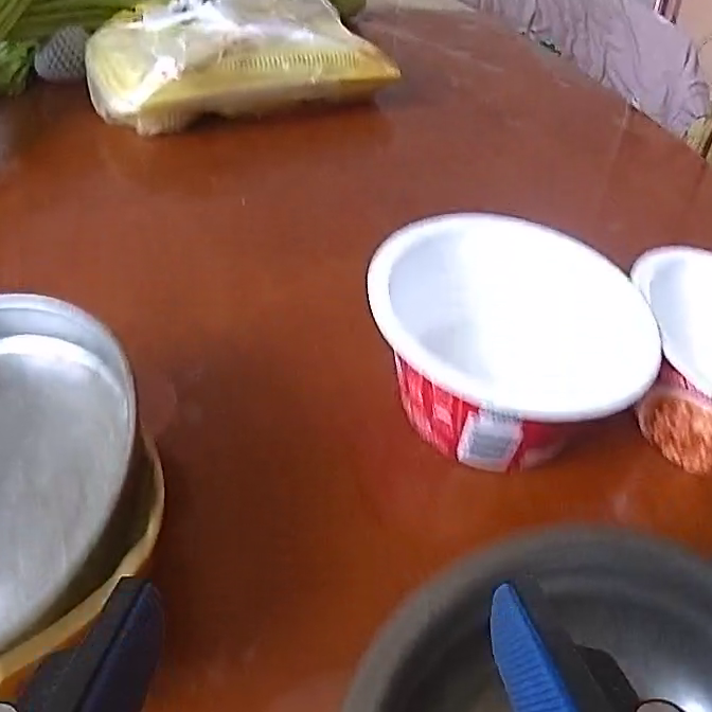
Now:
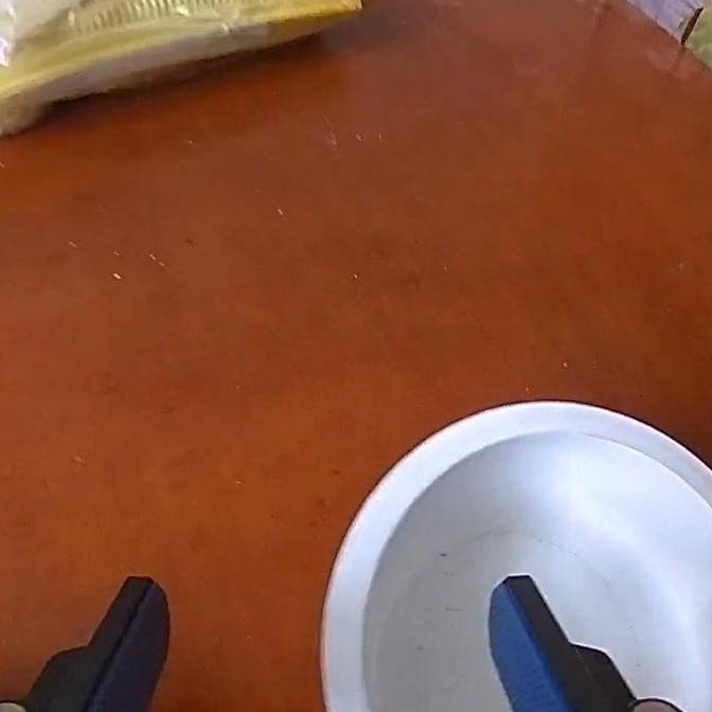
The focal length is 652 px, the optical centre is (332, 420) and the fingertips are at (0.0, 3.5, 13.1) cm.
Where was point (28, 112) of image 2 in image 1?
[182, 117]
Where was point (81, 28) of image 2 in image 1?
[223, 67]
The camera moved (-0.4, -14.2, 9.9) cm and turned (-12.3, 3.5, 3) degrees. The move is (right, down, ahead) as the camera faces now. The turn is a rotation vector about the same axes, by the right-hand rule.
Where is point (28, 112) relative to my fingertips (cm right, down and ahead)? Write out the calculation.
In image 1: (182, 117)
Lens distortion: large, but it mostly cancels out here
With the camera's turn undone = (182, 117) rotated by (12.3, -3.5, -3) degrees = (93, -72)
Shift in y = -72 - 112 = -184 px
Pixels from centre = -72 - 420 = -492 px
Depth = (focal length * move down - pixels from centre * move ahead) / shift = (652 * (-14.2) - (-492) * 9.9) / (-184) = (-9258.4 - (-4870.8)) / (-184) = -4387.6 / (-184) = 23.8 cm
Right of the camera ≈ -13.2 cm
Down from the camera ≈ -13.3 cm
From the fingertips = (right, down, depth) - fingertips = (-13.2, -13.3, 23.8) - (0.0, 3.5, 13.1) = (-13.2, -16.8, 10.7) cm
Between the fingers? no
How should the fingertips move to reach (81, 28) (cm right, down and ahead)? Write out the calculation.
In image 1: (223, 67)
Lens distortion: large, but it mostly cancels out here
With the camera's turn undone = (223, 67) rotated by (12.3, -3.5, -3) degrees = (135, -140)
Shift in y = -140 - 28 = -168 px
Pixels from centre = -140 - 420 = -560 px
Depth = (focal length * move down - pixels from centre * move ahead) / shift = (652 * (-14.2) - (-560) * 9.9) / (-168) = (-9258.4 - (-5544)) / (-168) = -3714.4 / (-168) = 22.1 cm
Right of the camera ≈ -10.5 cm
Down from the camera ≈ -16.4 cm
From the fingertips = (right, down, depth) - fingertips = (-10.5, -16.4, 22.1) - (0.0, 3.5, 13.1) = (-10.5, -19.9, 9.0) cm
Between the fingers? no
